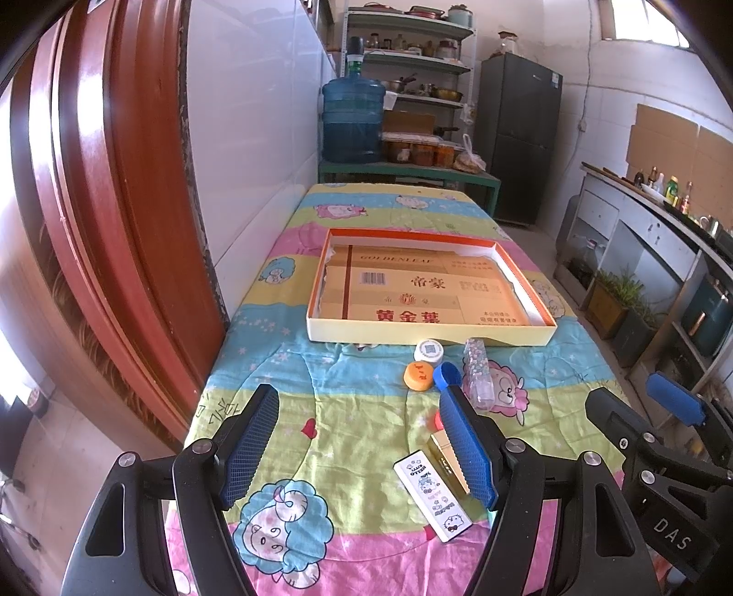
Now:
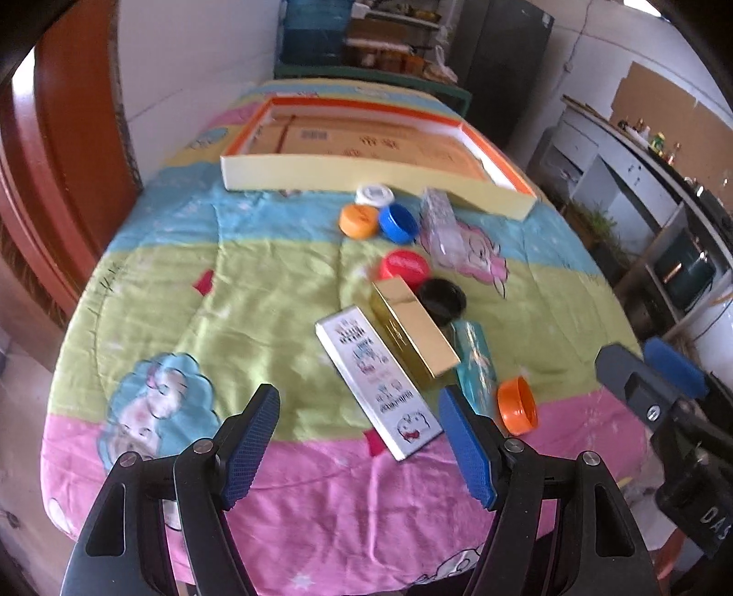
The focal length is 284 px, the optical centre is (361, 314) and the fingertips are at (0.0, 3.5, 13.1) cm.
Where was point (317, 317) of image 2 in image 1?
[394, 458]
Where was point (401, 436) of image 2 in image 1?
[446, 528]
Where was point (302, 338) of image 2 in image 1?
[384, 471]
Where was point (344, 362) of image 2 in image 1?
[413, 487]
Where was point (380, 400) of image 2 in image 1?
[434, 509]
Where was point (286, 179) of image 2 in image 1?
[359, 336]
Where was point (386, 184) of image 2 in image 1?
[437, 339]
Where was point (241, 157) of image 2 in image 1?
[322, 320]
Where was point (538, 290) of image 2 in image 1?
[551, 413]
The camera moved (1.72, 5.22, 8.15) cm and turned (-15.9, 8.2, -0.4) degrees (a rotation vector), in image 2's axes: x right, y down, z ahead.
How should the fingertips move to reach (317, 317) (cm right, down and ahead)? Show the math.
Same point in image 1: (394, 458)
Lens distortion: too large to triangulate
Depth by eye ~ 15.2 cm
Right of the camera = (x - centre x) * depth / focal length = (317 - 361) * 15.2 / 284 = -2.4 cm
Down from the camera = (y - centre y) * depth / focal length = (317 - 314) * 15.2 / 284 = 0.2 cm
Offset = (right, down, depth) - fingertips = (-2.4, 0.2, 15.2) - (0.0, 3.5, 13.1) = (-2.4, -3.3, 2.1) cm
Between the fingers? no
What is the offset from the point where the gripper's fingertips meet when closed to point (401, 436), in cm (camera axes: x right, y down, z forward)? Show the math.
Same point in image 1: (446, 528)
Lens distortion: too large to triangulate
Depth by eye ~ 11.5 cm
Right of the camera ~ 1.8 cm
Down from the camera ~ 5.3 cm
Offset = (right, down, depth) - fingertips = (1.8, 5.3, 11.5) - (0.0, 3.5, 13.1) = (1.8, 1.8, -1.6) cm
Between the fingers? maybe
